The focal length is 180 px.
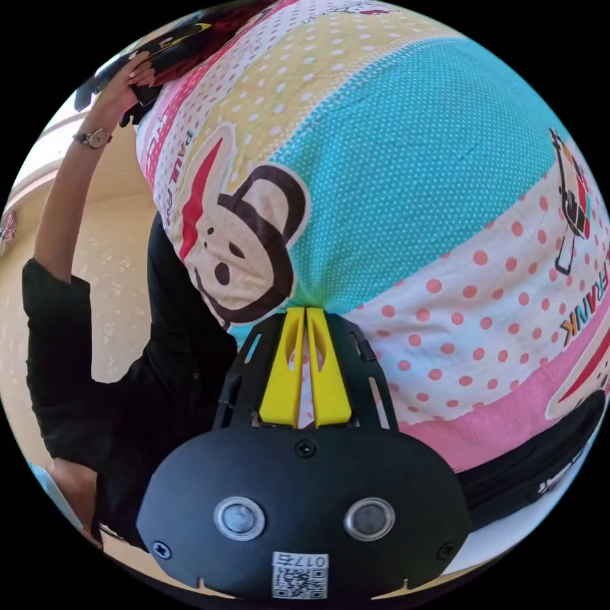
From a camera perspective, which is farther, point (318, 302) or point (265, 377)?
point (318, 302)

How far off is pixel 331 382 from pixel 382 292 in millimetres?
70

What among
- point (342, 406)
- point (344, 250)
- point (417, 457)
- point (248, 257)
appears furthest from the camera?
point (248, 257)

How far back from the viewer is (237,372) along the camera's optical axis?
0.076 metres

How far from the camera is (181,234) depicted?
0.639 ft

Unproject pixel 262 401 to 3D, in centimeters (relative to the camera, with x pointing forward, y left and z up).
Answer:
(6.4, 1.7, -3.5)

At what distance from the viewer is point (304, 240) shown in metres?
0.116

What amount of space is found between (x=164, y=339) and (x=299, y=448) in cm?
46.8

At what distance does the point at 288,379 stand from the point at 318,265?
0.078 m

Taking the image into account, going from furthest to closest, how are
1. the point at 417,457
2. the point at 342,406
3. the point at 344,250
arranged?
the point at 344,250 > the point at 342,406 > the point at 417,457

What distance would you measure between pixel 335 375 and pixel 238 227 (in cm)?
13.7

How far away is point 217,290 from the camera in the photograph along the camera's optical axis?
0.632ft

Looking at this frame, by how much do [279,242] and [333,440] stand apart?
12.4cm

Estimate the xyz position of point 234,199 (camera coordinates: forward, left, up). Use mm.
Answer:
(125, 60, 95)

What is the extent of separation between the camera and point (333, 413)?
0.197ft

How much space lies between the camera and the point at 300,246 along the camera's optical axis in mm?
119

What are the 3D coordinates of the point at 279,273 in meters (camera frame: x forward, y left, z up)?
(0.139, 0.021, 0.031)

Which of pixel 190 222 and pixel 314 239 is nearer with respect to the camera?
pixel 314 239

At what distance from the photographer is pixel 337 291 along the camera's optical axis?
12.5 cm

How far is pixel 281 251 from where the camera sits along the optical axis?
12.9 cm

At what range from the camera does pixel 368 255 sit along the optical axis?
0.337ft

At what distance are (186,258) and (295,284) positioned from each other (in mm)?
179

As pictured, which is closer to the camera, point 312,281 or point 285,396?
point 285,396
